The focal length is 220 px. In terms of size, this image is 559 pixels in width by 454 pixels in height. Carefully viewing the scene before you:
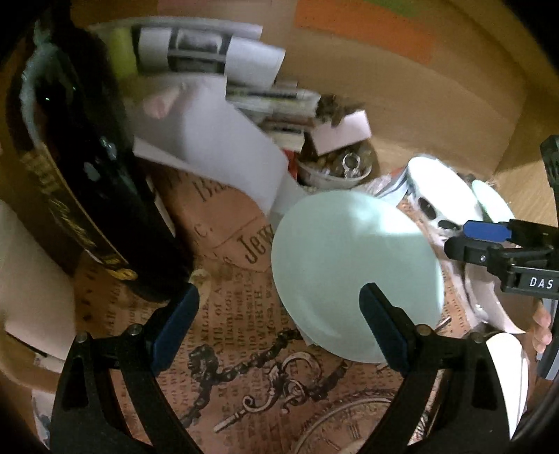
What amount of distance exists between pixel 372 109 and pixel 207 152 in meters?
0.248

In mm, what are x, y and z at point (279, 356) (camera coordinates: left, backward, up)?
(-1, -137, -97)

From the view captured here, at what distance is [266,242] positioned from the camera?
6.97 inches

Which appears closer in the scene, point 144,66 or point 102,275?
point 144,66

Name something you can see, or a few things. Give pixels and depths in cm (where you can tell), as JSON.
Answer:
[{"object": "newspaper-print tablecloth", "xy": [223, 349], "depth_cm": 13.6}, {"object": "white bowl", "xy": [444, 195], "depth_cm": 22.1}, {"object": "dark wine bottle", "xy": [87, 167]}, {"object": "pale green plate", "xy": [353, 272], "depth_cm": 19.0}]

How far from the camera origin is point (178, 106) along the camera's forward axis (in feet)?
0.375

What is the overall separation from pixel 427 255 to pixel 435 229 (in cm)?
6.9

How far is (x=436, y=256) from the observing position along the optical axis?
0.211 meters

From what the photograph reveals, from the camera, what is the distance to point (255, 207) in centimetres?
16.8

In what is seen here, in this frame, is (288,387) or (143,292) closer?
(288,387)

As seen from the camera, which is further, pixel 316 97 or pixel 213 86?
pixel 316 97

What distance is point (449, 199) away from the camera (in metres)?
0.218

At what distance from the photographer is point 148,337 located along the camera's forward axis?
0.202 feet

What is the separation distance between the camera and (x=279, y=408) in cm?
11.0

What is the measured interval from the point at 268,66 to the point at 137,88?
0.307 feet

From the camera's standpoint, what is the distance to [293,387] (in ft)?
0.398

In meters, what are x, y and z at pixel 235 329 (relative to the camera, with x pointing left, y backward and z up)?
(0.033, -0.149, -0.080)
